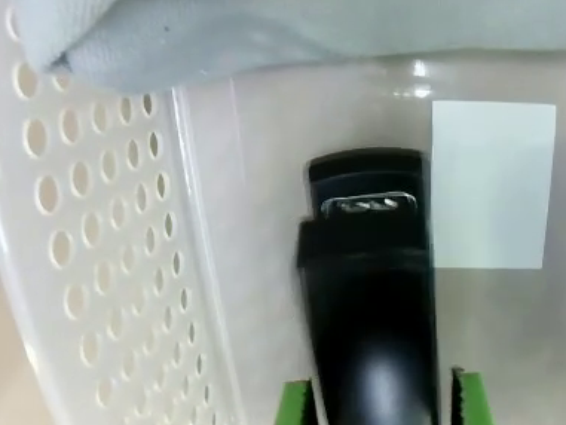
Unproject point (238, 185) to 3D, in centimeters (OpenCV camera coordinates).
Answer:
(-1.4, -0.8, 16.2)

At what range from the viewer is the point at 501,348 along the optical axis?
0.161 metres

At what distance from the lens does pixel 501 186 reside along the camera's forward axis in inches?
5.73

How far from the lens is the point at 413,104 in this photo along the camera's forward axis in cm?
14.4

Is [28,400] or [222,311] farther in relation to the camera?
[28,400]

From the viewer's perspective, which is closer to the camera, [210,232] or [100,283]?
[100,283]

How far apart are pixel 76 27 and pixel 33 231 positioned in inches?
1.71

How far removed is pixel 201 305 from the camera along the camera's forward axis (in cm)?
17.3

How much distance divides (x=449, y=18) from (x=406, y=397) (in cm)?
8.7

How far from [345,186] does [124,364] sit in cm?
7.2

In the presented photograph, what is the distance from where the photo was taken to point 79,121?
11.6 centimetres

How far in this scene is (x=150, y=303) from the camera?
0.476 ft

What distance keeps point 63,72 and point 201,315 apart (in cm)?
9.6

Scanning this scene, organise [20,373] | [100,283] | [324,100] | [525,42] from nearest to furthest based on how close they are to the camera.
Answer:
[525,42], [100,283], [324,100], [20,373]

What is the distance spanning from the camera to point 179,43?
0.336 feet

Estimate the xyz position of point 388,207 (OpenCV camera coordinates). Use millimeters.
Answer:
(24, -1, 120)

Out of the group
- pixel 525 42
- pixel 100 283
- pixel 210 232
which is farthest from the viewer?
pixel 210 232

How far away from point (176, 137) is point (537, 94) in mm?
104

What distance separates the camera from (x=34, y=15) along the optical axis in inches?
3.12

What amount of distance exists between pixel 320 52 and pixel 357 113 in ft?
0.100

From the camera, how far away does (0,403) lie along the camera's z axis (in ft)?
0.729

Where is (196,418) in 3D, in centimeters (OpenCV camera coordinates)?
(-2.9, 6.7, 16.7)

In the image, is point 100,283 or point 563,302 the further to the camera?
point 563,302
